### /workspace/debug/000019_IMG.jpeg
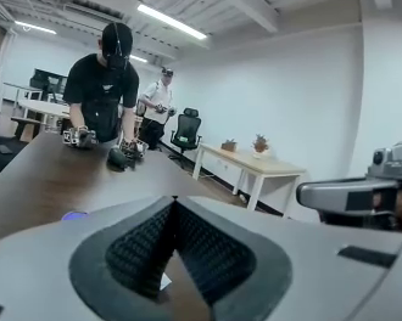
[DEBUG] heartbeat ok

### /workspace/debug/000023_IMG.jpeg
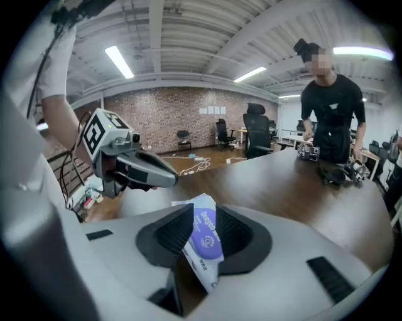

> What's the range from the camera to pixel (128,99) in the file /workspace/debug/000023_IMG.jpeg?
Roughly 2.40 meters
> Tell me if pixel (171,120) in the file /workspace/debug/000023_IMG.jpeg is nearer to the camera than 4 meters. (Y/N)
Y
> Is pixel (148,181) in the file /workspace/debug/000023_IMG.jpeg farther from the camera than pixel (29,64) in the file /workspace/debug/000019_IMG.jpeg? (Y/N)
N
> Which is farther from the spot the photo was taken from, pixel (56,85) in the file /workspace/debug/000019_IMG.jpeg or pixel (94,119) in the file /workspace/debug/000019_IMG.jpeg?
Pixel (56,85) in the file /workspace/debug/000019_IMG.jpeg
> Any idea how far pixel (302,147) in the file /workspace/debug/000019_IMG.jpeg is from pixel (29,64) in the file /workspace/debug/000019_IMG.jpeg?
Roughly 6.70 meters
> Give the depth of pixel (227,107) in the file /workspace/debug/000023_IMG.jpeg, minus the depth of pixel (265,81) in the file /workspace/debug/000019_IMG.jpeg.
0.94 meters
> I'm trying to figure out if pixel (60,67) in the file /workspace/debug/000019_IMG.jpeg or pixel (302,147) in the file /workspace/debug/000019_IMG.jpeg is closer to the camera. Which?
Pixel (302,147) in the file /workspace/debug/000019_IMG.jpeg
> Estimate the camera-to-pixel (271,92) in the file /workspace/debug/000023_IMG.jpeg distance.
Roughly 3.75 meters
